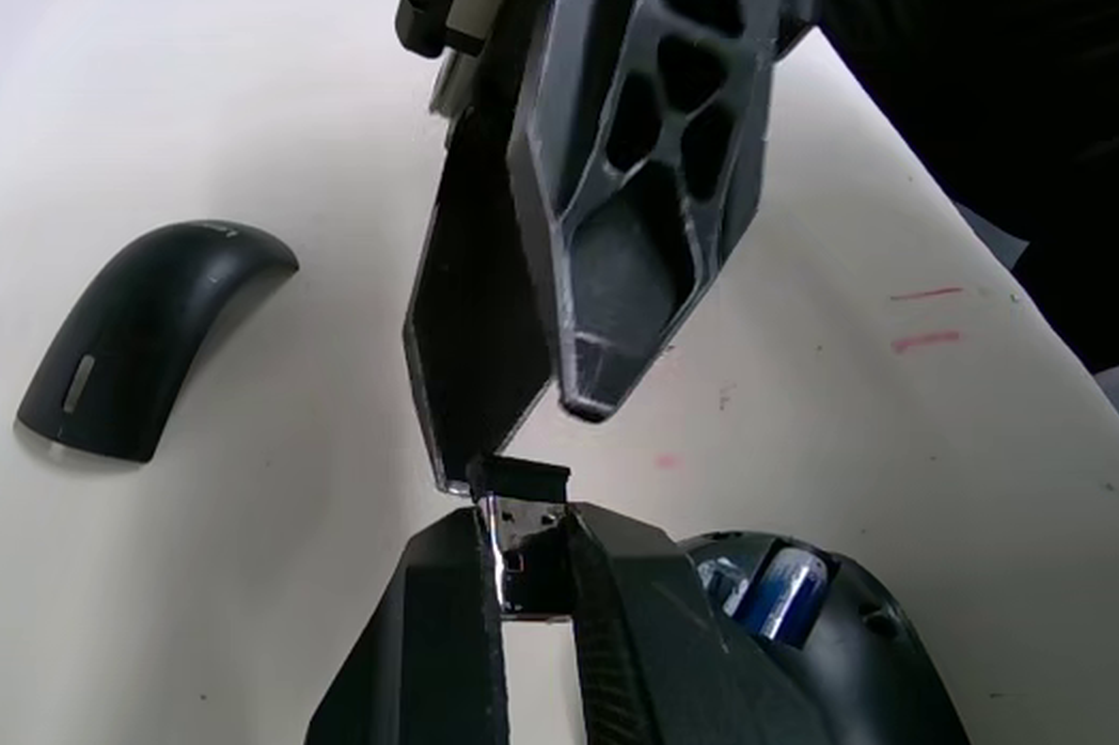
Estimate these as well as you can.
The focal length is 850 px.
**Compute the depth of the small receiver in camera coordinates. No need to be exact.**
It's about 10 centimetres away.

**Can you estimate how far the small receiver is from the mouse cover? No need to be exact.**
Around 21 centimetres.

**The mouse cover or the blue battery: which one is farther away from the camera?**
The mouse cover is farther.

**Check the length of the mouse cover. No need to be exact.**
around 10 centimetres

